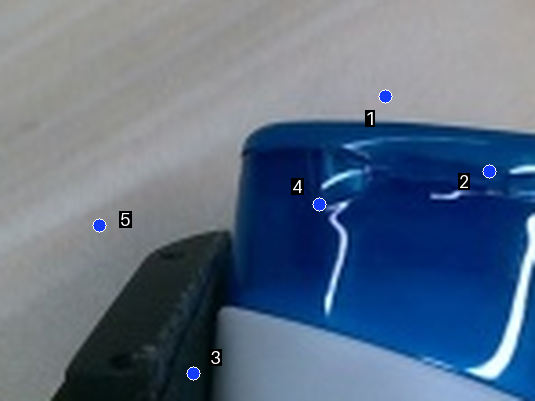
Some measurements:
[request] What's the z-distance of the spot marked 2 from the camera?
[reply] 8.5 centimeters
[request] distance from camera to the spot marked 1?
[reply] 13.7 centimeters
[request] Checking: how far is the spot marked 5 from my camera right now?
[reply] 13.4 centimeters
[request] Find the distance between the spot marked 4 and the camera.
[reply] 8.6 centimeters
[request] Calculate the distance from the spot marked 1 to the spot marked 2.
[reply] 5.4 centimeters
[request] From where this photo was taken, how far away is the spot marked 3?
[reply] 8.2 centimeters
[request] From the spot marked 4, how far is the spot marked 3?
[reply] 2.2 centimeters
